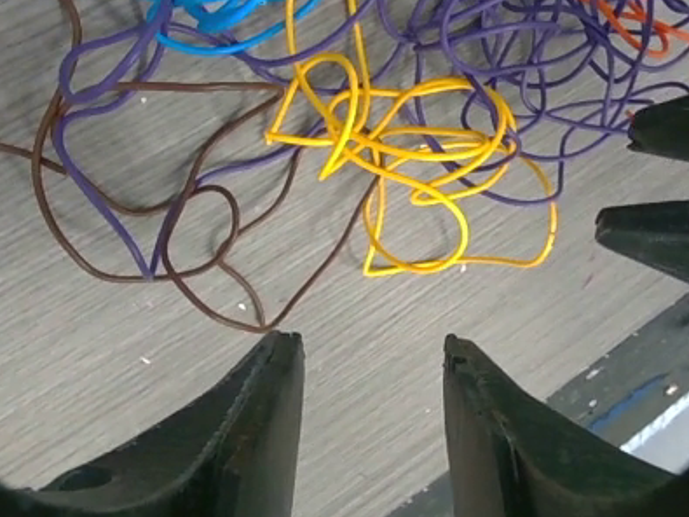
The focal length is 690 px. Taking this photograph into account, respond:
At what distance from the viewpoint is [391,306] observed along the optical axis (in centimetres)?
26.6

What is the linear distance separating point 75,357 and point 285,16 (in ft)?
0.381

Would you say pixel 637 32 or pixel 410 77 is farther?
pixel 637 32

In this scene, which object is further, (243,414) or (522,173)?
(522,173)

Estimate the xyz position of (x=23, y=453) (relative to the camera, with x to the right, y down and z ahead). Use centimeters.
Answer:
(-9.9, 6.0, 21.7)

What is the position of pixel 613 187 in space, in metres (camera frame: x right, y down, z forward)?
(0.120, -0.032, 0.299)

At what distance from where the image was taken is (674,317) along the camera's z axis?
0.395 m

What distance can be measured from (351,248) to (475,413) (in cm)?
14.7

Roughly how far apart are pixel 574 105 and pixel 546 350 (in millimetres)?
135

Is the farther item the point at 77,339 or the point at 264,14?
the point at 77,339

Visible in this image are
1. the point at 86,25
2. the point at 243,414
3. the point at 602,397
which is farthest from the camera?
the point at 602,397

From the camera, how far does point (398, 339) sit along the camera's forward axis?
27.9 centimetres

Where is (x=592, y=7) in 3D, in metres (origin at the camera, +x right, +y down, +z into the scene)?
(0.081, -0.082, 0.219)

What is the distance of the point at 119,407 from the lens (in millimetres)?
226

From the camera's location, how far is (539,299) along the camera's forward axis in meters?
0.315

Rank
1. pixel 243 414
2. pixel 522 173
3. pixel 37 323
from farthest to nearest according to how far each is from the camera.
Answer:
pixel 522 173 > pixel 37 323 > pixel 243 414

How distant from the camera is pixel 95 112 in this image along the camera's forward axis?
167mm

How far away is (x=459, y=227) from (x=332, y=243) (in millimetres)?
56

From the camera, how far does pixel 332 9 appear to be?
0.625 feet

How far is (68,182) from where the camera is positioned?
18.0 cm

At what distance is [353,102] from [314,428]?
14.8cm

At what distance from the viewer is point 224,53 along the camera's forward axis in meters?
0.175
